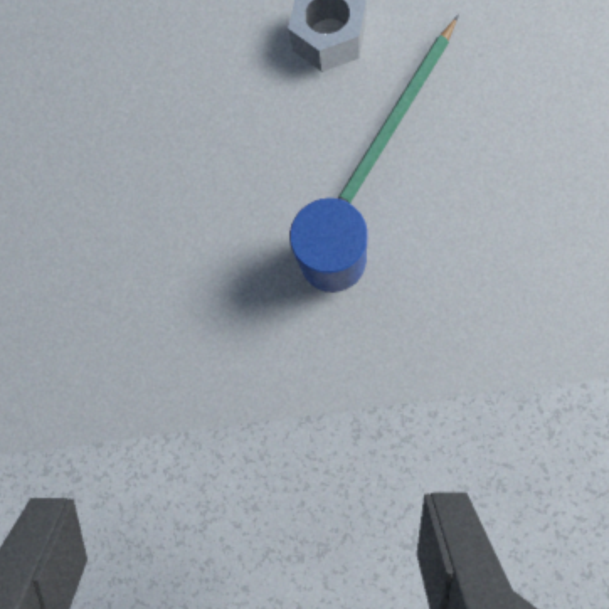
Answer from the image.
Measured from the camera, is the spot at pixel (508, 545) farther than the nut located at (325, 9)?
no
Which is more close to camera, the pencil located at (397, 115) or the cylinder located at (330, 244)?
the cylinder
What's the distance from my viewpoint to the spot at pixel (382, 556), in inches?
10.4 inches
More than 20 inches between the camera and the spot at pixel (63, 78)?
no
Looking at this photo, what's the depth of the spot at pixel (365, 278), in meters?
0.284 meters
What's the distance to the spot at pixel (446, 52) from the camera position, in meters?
0.300 meters
